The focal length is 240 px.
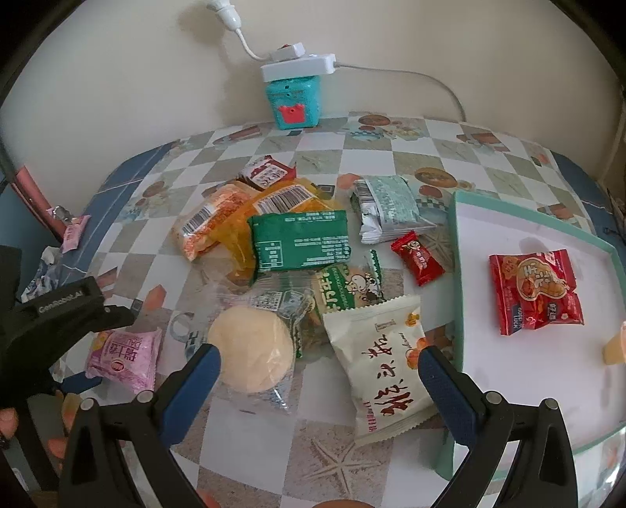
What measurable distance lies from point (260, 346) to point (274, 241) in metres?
0.074

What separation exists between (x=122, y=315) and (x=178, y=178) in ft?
0.882

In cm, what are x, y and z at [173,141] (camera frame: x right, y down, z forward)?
(-34.4, -32.3, 43.8)

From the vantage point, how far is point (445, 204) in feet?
0.718

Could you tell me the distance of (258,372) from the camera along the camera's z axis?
0.409 feet

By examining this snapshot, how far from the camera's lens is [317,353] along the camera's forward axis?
0.163 metres

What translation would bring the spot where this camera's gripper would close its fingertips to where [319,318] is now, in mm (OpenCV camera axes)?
(1, -8, 26)

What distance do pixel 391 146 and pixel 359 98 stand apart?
0.492 ft

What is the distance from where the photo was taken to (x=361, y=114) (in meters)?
0.352

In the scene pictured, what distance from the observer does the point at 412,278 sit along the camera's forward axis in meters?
0.182

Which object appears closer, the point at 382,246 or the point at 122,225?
the point at 382,246

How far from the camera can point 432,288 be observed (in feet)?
0.573

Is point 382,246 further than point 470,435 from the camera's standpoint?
Yes

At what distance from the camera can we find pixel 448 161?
0.258 meters

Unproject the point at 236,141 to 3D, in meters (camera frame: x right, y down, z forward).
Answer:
(-0.139, -0.233, 0.356)

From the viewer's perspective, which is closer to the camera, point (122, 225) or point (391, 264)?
point (391, 264)

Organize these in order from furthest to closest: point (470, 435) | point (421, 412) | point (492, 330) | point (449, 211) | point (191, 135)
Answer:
point (191, 135) → point (449, 211) → point (492, 330) → point (421, 412) → point (470, 435)

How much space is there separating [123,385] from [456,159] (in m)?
0.444

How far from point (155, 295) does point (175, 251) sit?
0.056m

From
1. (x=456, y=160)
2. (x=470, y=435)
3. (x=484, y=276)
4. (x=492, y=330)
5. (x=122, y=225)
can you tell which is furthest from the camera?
(x=122, y=225)

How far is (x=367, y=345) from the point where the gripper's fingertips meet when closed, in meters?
0.031

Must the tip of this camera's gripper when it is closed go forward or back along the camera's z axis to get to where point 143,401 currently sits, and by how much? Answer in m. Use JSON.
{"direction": "back", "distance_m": 0.072}

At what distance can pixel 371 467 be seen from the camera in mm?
115

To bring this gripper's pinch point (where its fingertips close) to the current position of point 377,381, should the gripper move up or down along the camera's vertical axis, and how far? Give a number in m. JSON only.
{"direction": "down", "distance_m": 0.025}

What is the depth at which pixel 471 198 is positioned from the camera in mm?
185

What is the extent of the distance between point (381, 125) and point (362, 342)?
346 millimetres

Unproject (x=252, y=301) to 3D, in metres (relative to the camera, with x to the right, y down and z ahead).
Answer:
(-0.041, 0.017, 0.149)
